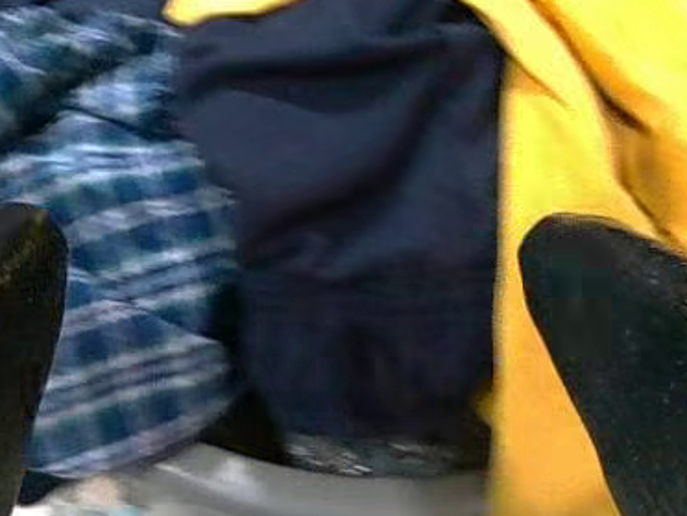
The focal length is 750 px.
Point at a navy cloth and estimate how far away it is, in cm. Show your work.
Pixel: (340, 108)
Opposite edges: (232, 194), (495, 203)
Size in pixels = √((495 - 232)² + (203 - 194)²) = 263 px
Real size ≈ 7.2 cm
Distance from the camera = focal length · real size / size in pixels = 750 · 7.2 / 263 = 20.5 cm
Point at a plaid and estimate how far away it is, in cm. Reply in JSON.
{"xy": [28, 106], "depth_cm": 22.2}
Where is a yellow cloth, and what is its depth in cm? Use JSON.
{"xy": [649, 115], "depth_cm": 22.3}
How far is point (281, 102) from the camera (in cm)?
20.9
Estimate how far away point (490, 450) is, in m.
0.236
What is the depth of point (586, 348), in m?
0.090
